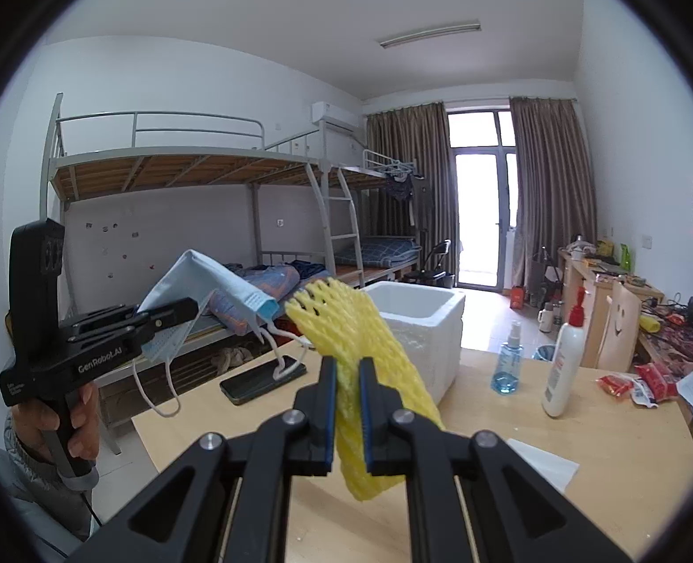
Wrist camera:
What depth would a depth sensor at the camera report for the bottle at [560, 368]? Answer: 0.26 meters
How much is the distance from the phone at [261, 379] to pixel [373, 62]? Answer: 3.65 meters
How much distance separates the camera from the white foam box at [416, 329]? Answer: 0.29 meters
How far is the phone at [261, 379] from where the picture was taken? Answer: 0.44 meters
Report the depth value at pixel [373, 62]. Answer: 2.56 meters
Tell me the distance from the viewpoint to pixel [391, 193]. Answer: 2.85 meters
